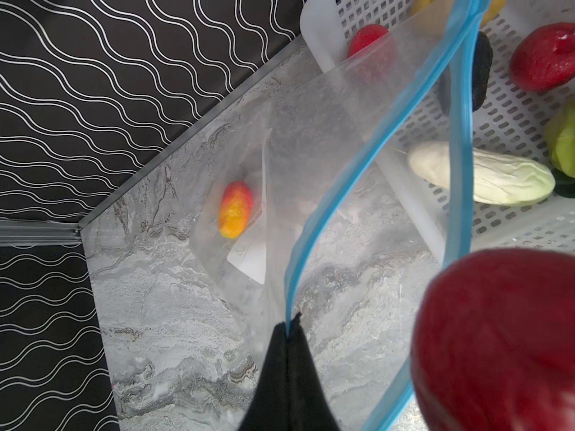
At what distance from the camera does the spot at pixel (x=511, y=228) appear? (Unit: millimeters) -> 257 mm
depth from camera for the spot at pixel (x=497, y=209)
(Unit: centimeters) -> 26.6 cm
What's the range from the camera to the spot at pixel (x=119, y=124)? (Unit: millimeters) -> 411 mm
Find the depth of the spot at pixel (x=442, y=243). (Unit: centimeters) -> 19.8 cm
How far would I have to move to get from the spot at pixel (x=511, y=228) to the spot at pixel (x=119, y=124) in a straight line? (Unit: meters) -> 0.575 m
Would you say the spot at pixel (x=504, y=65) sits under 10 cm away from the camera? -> no
